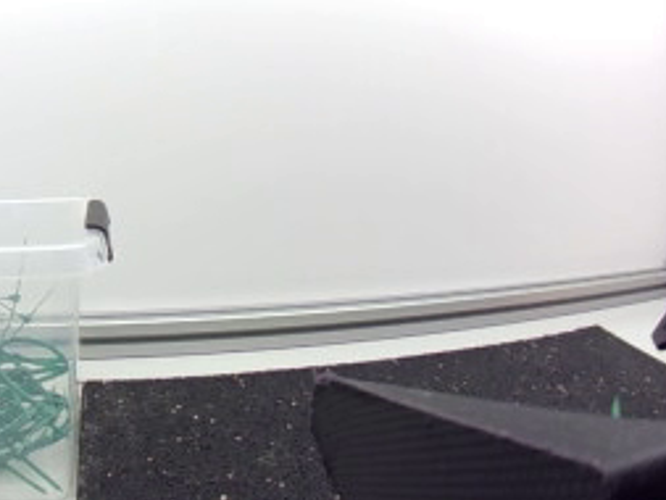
Is distance camera to the point at <51, 88> smaller than 10 inches? (Y/N)
N

How far off is the point at <27, 43> from whoever took this picture? Answer in inches. No need to be exact.
In this image, the depth of the point at <27, 43> is roughly 20 inches.

What distance separates the point at <448, 103> from the camera? Answer in inches. No need to be exact.
The distance from the camera to the point at <448, 103> comes out to 28 inches.

